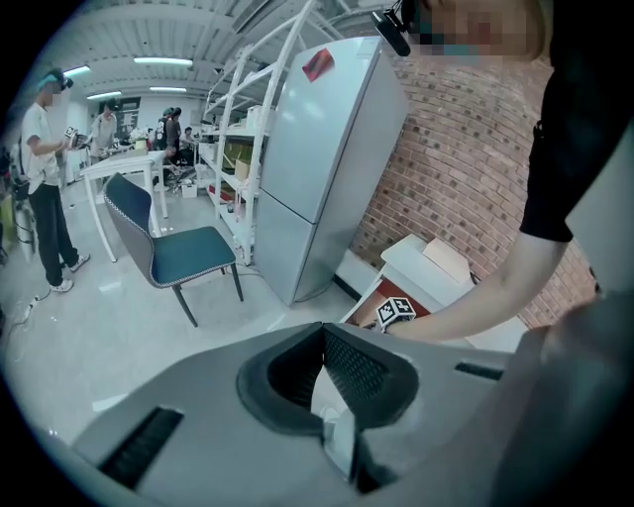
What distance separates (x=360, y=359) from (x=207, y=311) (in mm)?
1103

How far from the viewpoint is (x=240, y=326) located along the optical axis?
81.4cm

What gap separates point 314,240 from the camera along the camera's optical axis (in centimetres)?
76.8

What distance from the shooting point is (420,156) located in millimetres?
755

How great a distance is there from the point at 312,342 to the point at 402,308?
1.271ft

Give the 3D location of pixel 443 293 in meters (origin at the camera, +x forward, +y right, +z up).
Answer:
(0.428, 0.438, -0.155)

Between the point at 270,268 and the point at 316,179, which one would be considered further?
the point at 270,268

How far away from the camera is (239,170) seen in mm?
1115

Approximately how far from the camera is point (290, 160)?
0.66m

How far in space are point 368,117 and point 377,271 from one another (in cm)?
101.4

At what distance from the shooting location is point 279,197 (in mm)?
776

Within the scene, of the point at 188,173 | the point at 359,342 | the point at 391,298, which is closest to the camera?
the point at 359,342

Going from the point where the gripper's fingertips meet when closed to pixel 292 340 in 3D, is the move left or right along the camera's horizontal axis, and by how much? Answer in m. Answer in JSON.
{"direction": "left", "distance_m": 0.023}

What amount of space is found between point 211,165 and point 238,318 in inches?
77.33

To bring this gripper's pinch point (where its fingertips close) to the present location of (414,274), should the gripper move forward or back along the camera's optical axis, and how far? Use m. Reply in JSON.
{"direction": "forward", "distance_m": 0.358}

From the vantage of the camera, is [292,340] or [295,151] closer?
[292,340]

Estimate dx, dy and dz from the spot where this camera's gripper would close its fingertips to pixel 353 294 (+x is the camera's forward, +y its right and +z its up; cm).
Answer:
(118.6, 29.8, -35.0)

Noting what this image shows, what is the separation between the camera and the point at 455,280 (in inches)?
20.64

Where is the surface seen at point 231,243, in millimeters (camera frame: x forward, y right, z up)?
(1409, -901, 70)

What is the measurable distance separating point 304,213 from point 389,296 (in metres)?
0.55

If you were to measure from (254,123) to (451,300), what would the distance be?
1.38 meters

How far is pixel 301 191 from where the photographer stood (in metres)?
0.66

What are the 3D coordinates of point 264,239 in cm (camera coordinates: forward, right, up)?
(100.2, -38.2, 7.5)

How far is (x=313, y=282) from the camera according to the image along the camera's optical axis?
1.10 metres

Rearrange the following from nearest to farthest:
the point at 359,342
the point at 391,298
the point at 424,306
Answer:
the point at 359,342 → the point at 391,298 → the point at 424,306

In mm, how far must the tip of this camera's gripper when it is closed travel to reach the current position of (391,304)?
356
